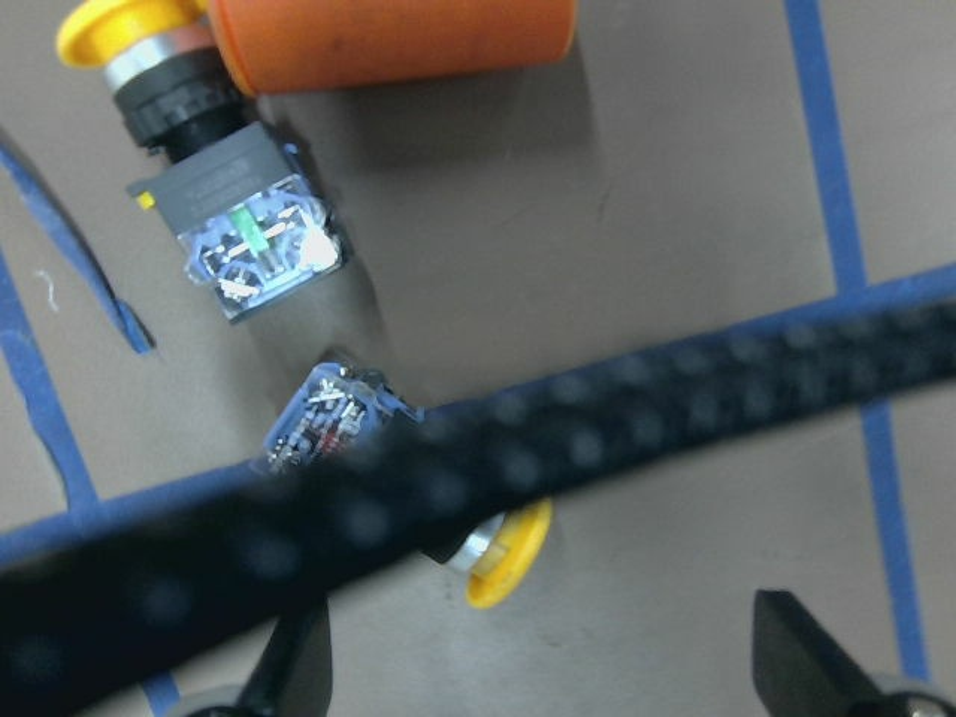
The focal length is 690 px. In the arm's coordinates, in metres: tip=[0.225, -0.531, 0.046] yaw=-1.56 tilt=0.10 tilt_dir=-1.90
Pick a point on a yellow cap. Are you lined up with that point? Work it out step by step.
Yellow cap: pixel (505, 563)
Spot straight below the gripper: (521, 566)
Error right in the image ≈ -0.004 m
Error up in the image ≈ 0.000 m
Image right, in the arm's axes = (cos(yaw), sin(yaw)) = (cos(-1.56), sin(-1.56)) = (0.011, -1.000)
Image up, in the arm's axes = (-sin(yaw), cos(yaw)) = (1.000, 0.011)
Move = error right · image right + error up · image up = -0.004 · (0.011, -1.000) + 0.000 · (1.000, 0.011) = (0.000, 0.004) m
New position = tip + move = (0.225, -0.531) + (0.000, 0.004) = (0.225, -0.527) m
Length of the move = √(0.000² + 0.004²) = 0.004 m
Lined up (within 0.02 m)? 0.004 < 0.02, so yes
